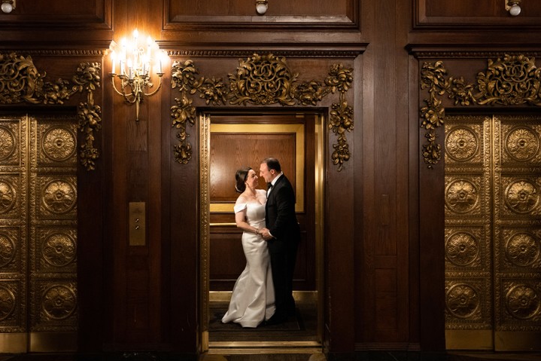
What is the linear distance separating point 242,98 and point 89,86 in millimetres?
1403

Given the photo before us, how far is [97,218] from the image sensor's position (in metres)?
4.25

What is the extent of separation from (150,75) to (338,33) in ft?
5.79

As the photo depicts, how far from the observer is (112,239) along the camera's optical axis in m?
4.25

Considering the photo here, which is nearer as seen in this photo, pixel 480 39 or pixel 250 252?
pixel 480 39

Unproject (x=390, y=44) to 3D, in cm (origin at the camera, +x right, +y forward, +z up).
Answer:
(111, 433, 126)

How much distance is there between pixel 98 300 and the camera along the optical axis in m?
4.25

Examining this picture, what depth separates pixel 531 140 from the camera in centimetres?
460

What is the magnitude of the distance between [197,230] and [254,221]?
130cm

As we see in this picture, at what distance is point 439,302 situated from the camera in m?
4.34

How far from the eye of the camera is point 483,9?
4350 mm

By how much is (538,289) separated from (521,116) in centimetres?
170

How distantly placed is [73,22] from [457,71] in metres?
3.55

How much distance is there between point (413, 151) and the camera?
14.2 ft

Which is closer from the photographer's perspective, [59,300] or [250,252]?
[59,300]

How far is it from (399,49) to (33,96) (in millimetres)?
3392

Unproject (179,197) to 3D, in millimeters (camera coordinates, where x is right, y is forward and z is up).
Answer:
(-838, 4281, -152)

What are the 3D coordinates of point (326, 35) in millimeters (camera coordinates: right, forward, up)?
(512, 4309, 1329)

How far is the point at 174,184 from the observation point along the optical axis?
428cm

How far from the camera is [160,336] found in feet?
14.0

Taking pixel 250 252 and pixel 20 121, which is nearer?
pixel 20 121
